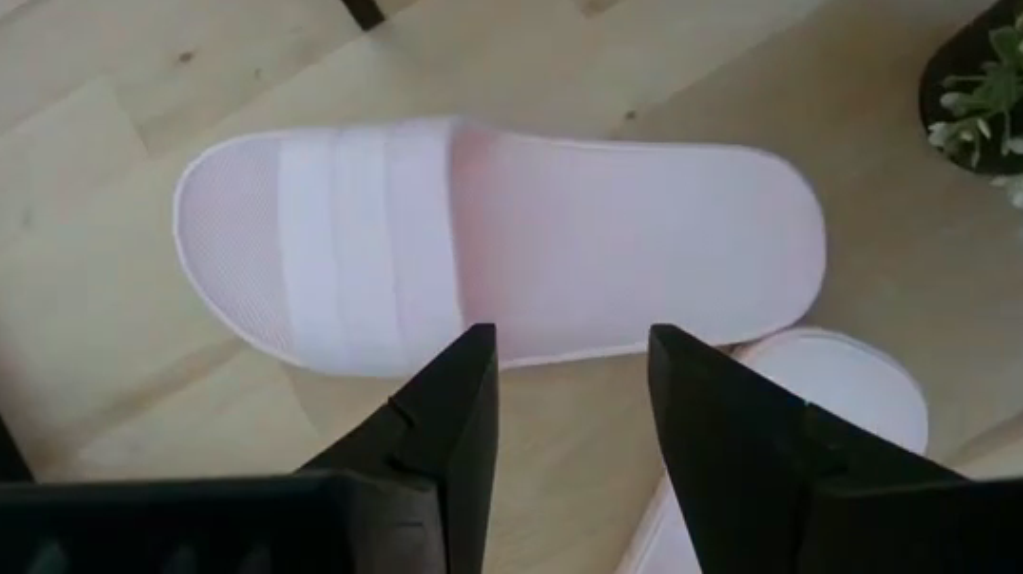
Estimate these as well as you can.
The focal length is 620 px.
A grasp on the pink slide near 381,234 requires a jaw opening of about ten centimetres.
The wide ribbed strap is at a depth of twenty-one centimetres.
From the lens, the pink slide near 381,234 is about twenty centimetres away.
